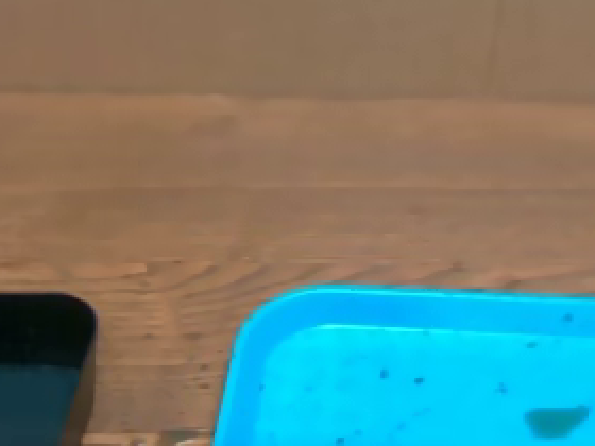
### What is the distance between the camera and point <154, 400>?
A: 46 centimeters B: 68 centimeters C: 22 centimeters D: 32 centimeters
D: 32 centimeters

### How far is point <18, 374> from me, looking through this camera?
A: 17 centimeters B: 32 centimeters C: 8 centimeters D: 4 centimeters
B: 32 centimeters

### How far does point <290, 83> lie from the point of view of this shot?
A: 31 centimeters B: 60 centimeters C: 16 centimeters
B: 60 centimeters

